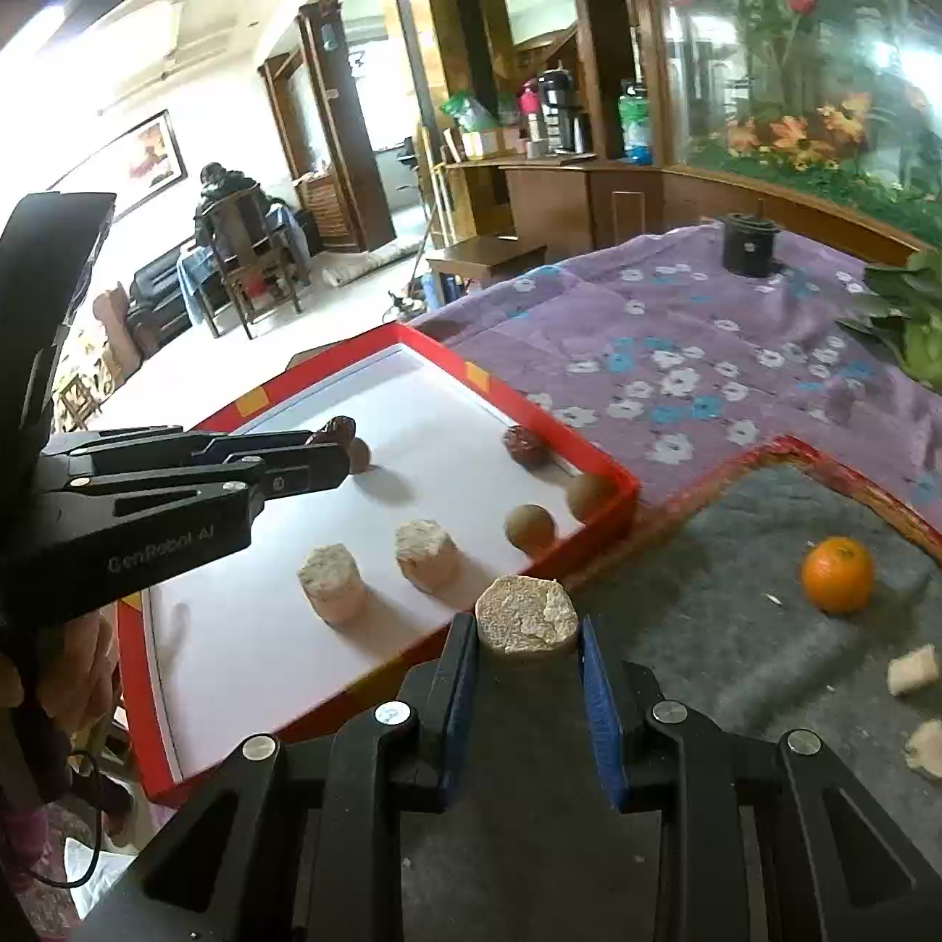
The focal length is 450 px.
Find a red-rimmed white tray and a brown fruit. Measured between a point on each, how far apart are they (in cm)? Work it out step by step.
Red-rimmed white tray: at (228, 656), depth ≈ 17.8 cm
Brown fruit: at (530, 527), depth ≈ 19.3 cm
Gap in the image plane ≈ 16.1 cm
Depth gap = 19.3 - 17.8 = 1.5 cm
Distance = √(gap in the image plane² + depth gap²) = √(16.1² + 1.5²) = 16.2 cm
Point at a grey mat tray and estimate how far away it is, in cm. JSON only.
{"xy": [530, 855], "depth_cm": 12.0}
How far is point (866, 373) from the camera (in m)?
0.265
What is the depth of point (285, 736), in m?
0.131
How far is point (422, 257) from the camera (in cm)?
209.7
